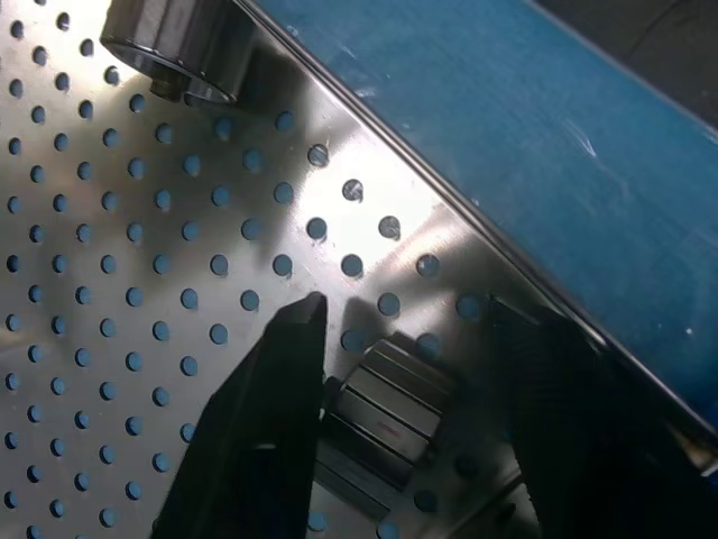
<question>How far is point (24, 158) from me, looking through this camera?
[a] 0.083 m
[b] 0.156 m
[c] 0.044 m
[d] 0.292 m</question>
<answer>b</answer>
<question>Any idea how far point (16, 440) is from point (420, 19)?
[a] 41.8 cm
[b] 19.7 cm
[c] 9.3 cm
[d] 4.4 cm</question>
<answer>b</answer>
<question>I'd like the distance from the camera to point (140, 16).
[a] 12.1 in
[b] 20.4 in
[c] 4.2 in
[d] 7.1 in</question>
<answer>c</answer>
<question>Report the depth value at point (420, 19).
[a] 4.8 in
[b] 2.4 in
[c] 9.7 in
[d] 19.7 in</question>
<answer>a</answer>
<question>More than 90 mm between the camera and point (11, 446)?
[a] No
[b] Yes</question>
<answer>b</answer>
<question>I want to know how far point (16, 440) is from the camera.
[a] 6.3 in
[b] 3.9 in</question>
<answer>a</answer>
